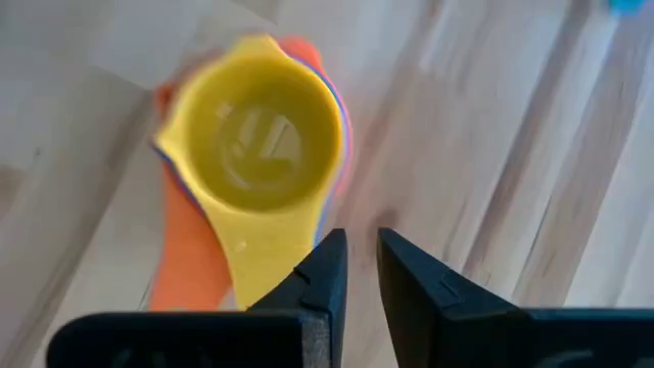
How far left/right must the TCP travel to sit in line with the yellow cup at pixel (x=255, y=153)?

55 millimetres to the left

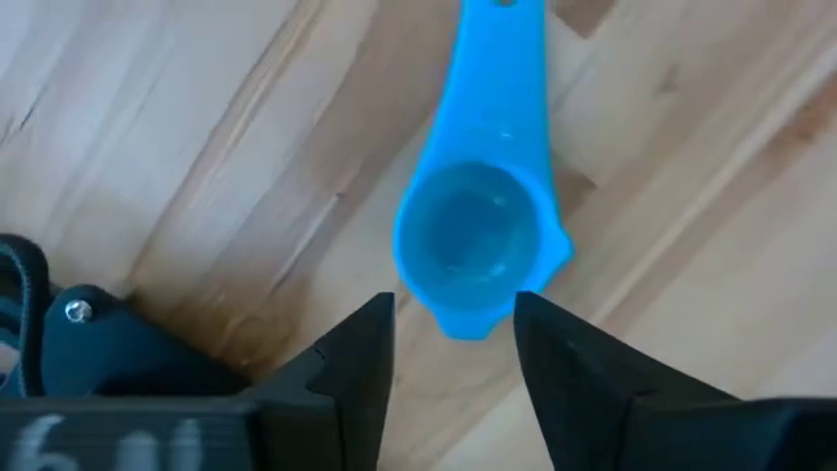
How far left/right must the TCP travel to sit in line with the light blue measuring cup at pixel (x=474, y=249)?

12 millimetres to the right

